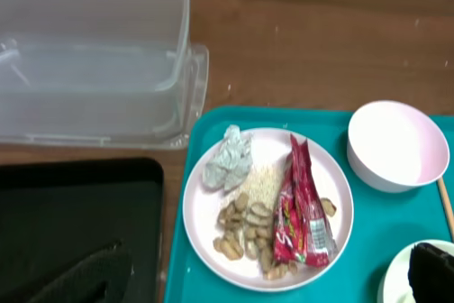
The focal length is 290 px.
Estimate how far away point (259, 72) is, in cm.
44.8
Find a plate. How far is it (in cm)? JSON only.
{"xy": [203, 202], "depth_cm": 32.7}
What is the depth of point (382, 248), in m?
0.321
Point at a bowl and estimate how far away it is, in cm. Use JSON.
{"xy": [397, 146], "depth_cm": 38.9}
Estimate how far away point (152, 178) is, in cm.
34.0
